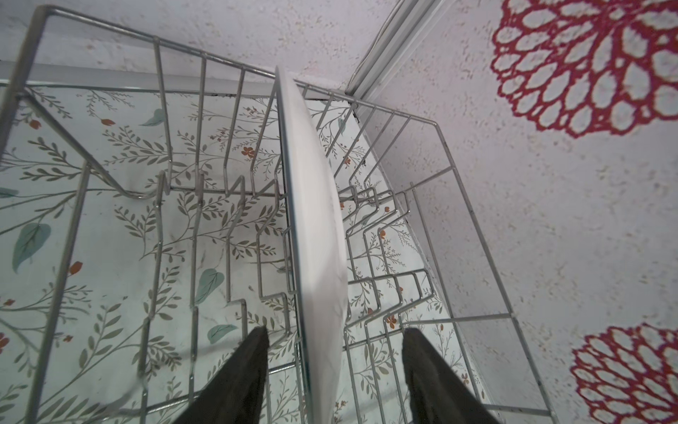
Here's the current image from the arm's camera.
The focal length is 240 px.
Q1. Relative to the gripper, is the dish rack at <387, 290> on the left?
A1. No.

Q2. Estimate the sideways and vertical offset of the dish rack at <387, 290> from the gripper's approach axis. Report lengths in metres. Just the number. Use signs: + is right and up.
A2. (0.068, -0.141)

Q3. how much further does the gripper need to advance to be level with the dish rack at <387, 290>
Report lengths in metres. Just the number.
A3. 0.166

